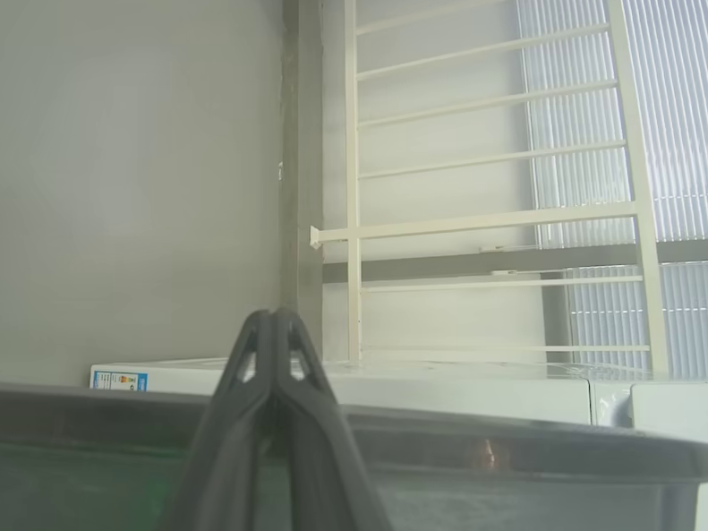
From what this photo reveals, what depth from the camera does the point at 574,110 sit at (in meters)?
1.295

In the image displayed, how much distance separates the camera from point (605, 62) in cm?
127.4

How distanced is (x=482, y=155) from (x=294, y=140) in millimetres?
561

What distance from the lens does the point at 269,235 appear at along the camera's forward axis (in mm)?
1214

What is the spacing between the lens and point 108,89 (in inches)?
26.69

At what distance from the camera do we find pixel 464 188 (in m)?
1.358

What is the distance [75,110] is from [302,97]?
2.638 ft

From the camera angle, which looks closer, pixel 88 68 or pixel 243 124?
pixel 88 68

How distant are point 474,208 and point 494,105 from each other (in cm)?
31.5

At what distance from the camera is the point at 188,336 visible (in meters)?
0.840

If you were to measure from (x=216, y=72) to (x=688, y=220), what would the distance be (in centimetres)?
126.0

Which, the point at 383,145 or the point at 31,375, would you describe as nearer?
the point at 31,375

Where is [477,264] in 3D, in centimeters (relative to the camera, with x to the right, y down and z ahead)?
(34.8, -0.2, 131.7)

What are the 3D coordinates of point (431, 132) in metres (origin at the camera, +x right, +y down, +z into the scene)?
(0.240, -0.412, 1.392)

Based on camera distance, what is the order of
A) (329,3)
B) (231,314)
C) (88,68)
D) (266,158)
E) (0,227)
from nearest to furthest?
1. (0,227)
2. (88,68)
3. (231,314)
4. (266,158)
5. (329,3)

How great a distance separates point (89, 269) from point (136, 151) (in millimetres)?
239

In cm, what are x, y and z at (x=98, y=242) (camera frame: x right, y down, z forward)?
(-40.4, -3.5, 63.7)

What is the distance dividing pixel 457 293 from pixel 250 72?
0.864 m

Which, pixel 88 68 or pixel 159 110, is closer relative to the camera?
pixel 88 68

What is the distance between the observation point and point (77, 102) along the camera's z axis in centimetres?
61.4

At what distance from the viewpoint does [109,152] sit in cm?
67.2

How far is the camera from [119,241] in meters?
0.681

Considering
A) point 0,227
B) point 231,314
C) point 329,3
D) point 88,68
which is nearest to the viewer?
point 0,227
